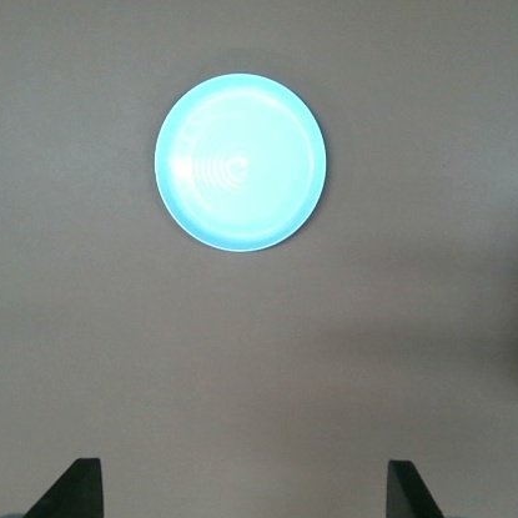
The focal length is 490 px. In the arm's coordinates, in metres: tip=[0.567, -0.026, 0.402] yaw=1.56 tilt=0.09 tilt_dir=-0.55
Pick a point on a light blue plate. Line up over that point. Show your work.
Light blue plate: at (241, 164)
Where the gripper would land: (283, 299)
Error right in the picture ≈ -0.044 m
Error up in the picture ≈ 0.153 m
Picture right, in the arm's axes = (cos(yaw), sin(yaw)) = (cos(1.56), sin(1.56)) = (0.011, 1.000)
Picture up, in the arm's axes = (-sin(yaw), cos(yaw)) = (-1.000, 0.011)
Move = error right · picture right + error up · picture up = -0.044 · (0.011, 1.000) + 0.153 · (-1.000, 0.011) = (-0.153, -0.042) m
Goal = tip + move = (0.567, -0.026) + (-0.153, -0.042) = (0.414, -0.068) m
Length of the move = √((-0.153)² + (-0.042)²) = 0.159 m
Lined up already (within 0.02 m)? 0.159 ≥ 0.02, so no
